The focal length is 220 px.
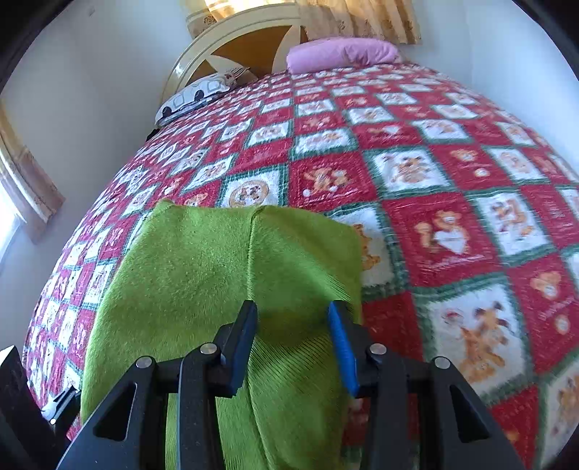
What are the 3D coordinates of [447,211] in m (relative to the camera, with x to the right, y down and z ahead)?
(0.133, -0.033, 0.155)

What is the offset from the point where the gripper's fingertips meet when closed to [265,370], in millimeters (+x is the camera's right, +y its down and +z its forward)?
(-14, 25, -28)

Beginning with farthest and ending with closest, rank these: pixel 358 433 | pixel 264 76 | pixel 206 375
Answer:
pixel 264 76 > pixel 358 433 > pixel 206 375

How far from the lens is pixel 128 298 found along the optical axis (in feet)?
0.445

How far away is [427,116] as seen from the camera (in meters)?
0.266

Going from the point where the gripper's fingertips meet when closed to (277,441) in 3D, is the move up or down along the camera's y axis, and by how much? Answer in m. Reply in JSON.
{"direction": "down", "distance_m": 0.058}

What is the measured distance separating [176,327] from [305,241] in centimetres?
10.2

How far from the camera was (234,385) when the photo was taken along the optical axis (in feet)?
0.212

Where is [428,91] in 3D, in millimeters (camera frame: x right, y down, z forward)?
(322, -372, 349)

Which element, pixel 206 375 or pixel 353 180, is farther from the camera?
pixel 353 180

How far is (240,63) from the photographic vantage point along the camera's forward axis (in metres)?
1.026

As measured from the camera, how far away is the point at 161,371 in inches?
2.57

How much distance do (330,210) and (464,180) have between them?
14.8 cm

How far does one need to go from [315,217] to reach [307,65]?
3.087 ft

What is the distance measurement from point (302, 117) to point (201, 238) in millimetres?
322

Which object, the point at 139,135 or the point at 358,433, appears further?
the point at 139,135

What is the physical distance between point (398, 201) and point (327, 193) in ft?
0.226

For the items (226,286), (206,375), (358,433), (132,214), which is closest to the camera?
(206,375)

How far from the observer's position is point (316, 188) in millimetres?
218

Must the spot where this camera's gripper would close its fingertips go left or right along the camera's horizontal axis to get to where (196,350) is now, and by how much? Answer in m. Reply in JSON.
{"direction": "left", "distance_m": 0.037}

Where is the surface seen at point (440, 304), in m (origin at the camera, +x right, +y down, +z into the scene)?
(0.094, 0.035, 0.116)

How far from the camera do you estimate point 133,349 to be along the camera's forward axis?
0.114 m

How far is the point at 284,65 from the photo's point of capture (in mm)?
1038

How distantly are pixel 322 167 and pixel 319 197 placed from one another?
0.053 meters

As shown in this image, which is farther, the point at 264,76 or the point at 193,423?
the point at 264,76

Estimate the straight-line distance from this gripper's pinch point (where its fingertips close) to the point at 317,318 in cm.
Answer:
1.8

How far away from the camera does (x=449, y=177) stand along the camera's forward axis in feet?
0.579
